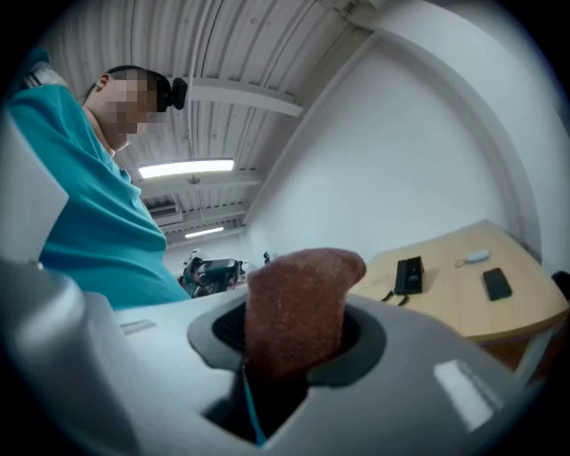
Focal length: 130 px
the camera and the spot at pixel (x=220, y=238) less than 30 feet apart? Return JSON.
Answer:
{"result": true}
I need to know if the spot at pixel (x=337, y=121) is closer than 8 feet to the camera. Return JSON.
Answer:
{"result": true}
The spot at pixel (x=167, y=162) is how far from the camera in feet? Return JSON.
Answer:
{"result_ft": 3.8}
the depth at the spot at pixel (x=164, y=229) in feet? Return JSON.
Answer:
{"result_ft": 10.6}
